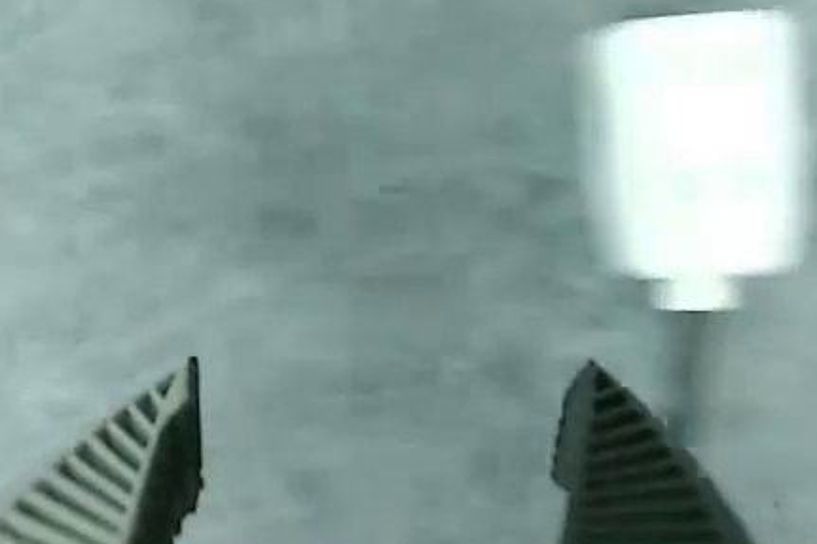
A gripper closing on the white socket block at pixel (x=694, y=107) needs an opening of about 0.047 meters.
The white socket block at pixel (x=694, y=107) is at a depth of 0.159 meters.
